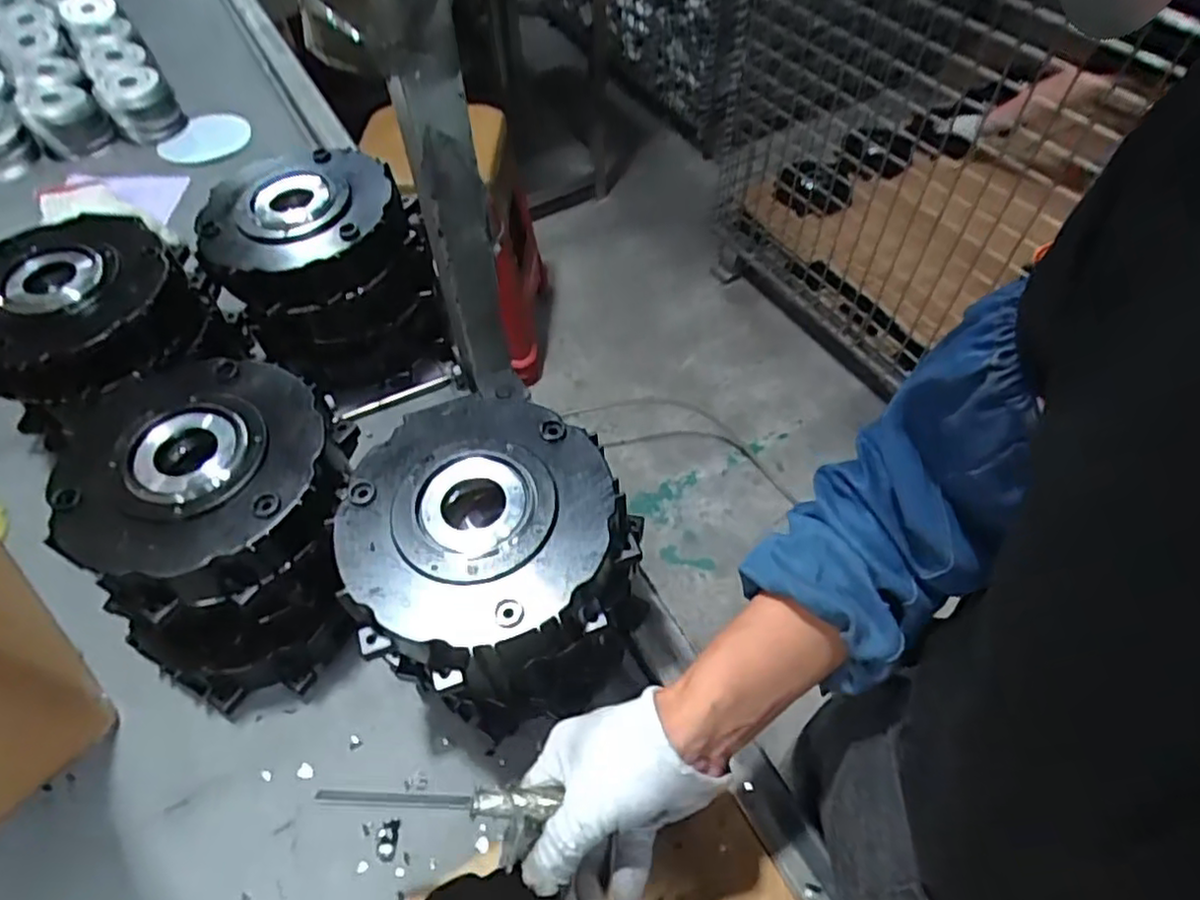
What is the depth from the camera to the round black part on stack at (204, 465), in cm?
45.1
